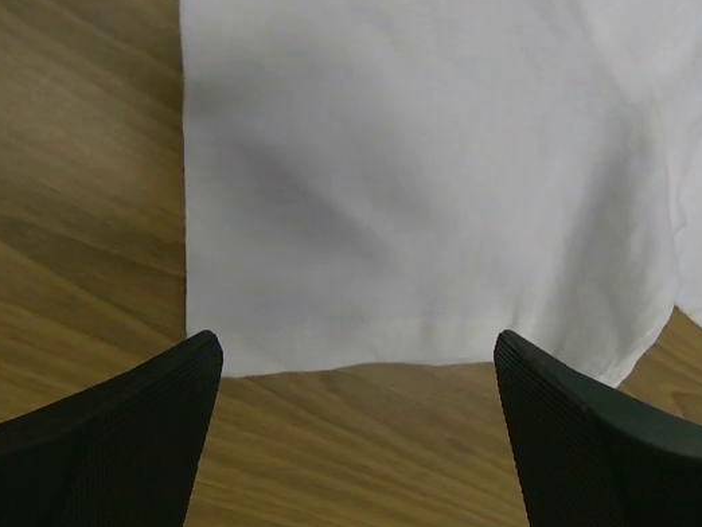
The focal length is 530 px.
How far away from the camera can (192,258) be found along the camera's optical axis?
0.577 feet

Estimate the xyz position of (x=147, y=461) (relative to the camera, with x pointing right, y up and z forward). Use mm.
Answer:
(-40, -39, 105)

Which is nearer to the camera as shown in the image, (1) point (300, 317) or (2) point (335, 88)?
(2) point (335, 88)

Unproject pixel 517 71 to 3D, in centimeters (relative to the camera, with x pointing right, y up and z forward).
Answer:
(5.4, 6.2, 17.0)

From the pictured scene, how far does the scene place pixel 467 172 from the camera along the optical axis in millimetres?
181

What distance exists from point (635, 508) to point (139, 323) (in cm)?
15.9

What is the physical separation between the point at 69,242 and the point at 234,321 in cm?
5.8

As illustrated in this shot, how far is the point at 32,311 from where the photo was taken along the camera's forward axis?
17.3 centimetres

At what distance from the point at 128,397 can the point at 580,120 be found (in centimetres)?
16.5

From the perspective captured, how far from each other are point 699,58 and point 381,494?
0.706 feet

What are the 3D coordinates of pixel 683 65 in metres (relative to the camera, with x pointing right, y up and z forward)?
(0.117, 0.070, 0.180)

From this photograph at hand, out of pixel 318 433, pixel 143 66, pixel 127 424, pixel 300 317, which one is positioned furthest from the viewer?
pixel 318 433

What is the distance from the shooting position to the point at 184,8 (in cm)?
14.7

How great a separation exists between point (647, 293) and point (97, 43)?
0.189 metres

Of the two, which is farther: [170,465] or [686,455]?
[170,465]

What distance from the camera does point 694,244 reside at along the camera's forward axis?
8.33 inches

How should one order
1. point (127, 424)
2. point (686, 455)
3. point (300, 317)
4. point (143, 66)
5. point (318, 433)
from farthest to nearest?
point (318, 433)
point (300, 317)
point (143, 66)
point (127, 424)
point (686, 455)

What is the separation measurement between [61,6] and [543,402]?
155mm

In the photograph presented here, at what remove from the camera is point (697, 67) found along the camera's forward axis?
7.12 inches

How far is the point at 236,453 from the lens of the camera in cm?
21.1

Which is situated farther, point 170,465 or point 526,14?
point 526,14

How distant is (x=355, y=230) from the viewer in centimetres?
18.2

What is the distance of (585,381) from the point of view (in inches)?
4.01
